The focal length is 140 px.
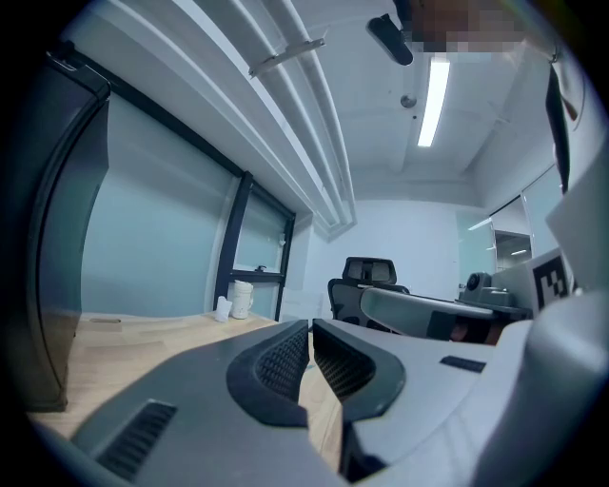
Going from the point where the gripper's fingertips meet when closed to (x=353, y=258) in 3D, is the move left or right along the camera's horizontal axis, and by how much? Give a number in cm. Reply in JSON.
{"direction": "right", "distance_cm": 28.2}

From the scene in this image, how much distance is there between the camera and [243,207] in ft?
3.713

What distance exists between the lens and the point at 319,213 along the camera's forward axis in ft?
7.176

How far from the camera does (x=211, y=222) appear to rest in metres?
0.962

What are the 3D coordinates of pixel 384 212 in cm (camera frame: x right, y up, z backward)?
(145.4, 59.4, -244.7)

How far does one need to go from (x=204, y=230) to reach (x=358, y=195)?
269.6 cm

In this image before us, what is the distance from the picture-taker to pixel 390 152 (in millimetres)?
2212

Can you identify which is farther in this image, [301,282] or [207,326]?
[301,282]

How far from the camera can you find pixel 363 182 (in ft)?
9.024

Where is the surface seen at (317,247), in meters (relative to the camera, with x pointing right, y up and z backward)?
(0.159, -0.053, -2.163)

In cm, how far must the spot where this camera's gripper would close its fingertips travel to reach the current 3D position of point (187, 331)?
58.1

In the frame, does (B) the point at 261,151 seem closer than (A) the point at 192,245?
No

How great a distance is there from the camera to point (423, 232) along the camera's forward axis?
6.874ft

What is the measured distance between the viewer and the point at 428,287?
1873 millimetres

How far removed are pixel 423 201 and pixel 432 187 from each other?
0.394 metres

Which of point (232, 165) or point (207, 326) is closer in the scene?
point (207, 326)

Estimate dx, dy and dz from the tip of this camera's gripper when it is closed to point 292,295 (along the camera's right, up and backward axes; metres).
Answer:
(-0.131, -0.387, -1.080)

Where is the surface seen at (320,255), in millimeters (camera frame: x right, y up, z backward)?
(218, -182, -2328)

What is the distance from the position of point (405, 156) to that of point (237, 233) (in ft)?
10.901

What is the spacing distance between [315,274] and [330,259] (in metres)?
0.621

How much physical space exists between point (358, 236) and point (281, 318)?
196.9 cm

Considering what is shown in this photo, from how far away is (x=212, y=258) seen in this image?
980 mm

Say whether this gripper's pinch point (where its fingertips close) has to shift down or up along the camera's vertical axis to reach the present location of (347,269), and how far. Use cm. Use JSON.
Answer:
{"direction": "down", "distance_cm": 11.6}

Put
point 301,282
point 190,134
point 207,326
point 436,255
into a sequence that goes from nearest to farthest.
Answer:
point 207,326, point 190,134, point 301,282, point 436,255

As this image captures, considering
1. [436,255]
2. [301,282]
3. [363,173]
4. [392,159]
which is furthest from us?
[363,173]

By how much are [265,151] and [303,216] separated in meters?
1.047

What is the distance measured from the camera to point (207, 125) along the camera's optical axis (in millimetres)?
621
